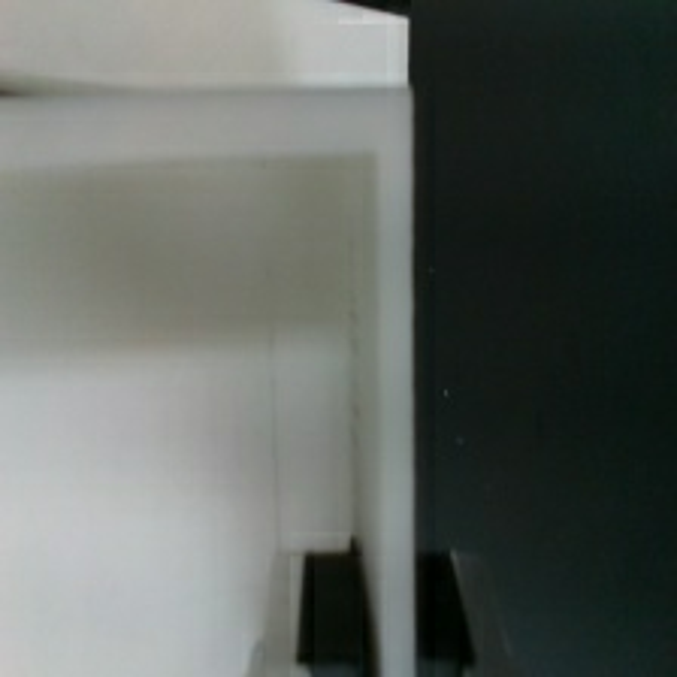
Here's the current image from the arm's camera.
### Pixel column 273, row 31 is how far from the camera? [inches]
The camera is 5.9 inches from pixel column 273, row 31.

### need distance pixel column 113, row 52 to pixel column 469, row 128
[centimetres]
Roughly 13.1 centimetres.

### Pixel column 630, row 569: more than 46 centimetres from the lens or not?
nope

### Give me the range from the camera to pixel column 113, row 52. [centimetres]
Looks like 14.2 centimetres.

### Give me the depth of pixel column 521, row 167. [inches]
8.0 inches, roughly.

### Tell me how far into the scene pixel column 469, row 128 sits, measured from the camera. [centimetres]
Depth: 19.6 centimetres.

